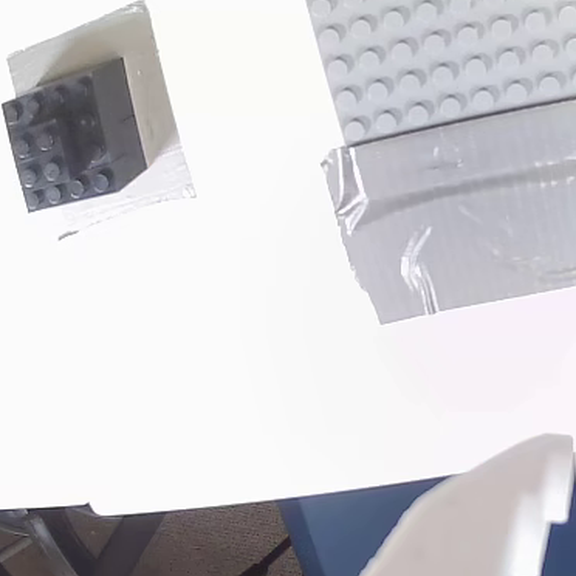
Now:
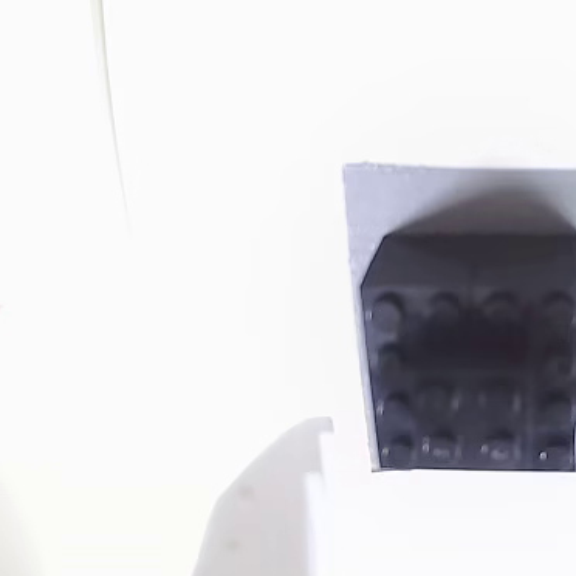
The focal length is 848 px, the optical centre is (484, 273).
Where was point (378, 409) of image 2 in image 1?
[22, 177]
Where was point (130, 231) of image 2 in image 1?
out of view
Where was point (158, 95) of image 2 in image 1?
out of view
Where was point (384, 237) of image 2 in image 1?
[31, 88]
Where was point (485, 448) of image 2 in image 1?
[59, 173]
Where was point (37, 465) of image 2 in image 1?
out of view
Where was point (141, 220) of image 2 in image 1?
out of view
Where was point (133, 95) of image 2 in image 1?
out of view
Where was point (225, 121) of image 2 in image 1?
out of view
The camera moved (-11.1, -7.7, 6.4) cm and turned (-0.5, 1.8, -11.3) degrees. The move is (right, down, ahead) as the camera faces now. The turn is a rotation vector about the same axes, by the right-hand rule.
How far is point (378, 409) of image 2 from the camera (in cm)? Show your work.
Same point in image 1: (22, 177)
Lens distortion: too large to triangulate
Depth by eye ≈ 12.9 cm
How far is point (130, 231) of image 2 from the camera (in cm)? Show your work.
Same point in image 1: out of view, so can't triangulate
Depth by eye ≈ 14.7 cm
